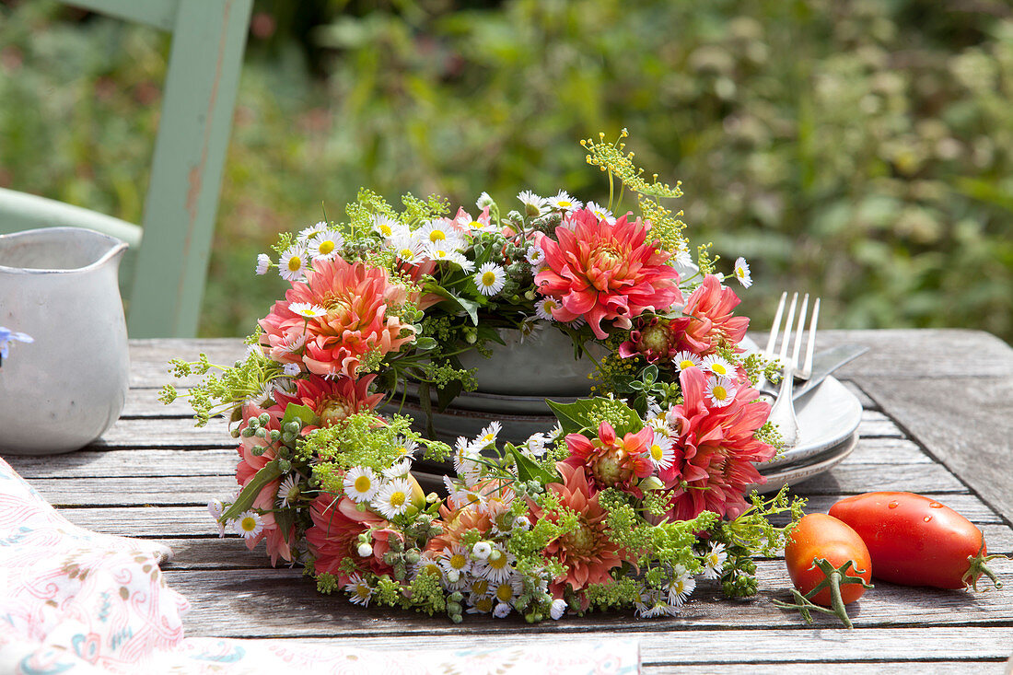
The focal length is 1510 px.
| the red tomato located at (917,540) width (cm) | 4.6 |
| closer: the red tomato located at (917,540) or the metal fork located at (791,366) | red tomato |
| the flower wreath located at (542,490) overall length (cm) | 30.7 |
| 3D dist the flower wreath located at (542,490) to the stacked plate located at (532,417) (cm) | 7.9 |
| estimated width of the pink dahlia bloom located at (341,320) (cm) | 7.6 |
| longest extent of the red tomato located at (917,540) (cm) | 9.5 |
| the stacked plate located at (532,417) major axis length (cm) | 26.6 |
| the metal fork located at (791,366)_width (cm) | 2.7 |
